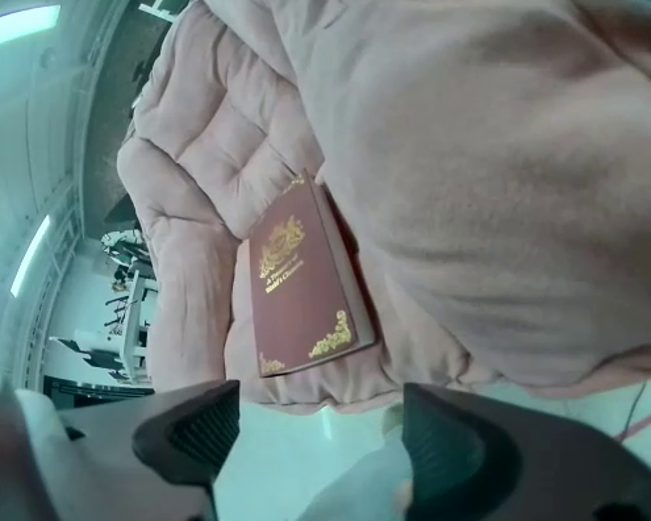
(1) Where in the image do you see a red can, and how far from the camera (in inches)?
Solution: not in view
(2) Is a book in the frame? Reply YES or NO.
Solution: YES
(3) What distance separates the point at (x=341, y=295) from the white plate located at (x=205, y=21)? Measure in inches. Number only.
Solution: no white plate visible
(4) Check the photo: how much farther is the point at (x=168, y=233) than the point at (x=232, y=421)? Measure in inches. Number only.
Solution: 13.0
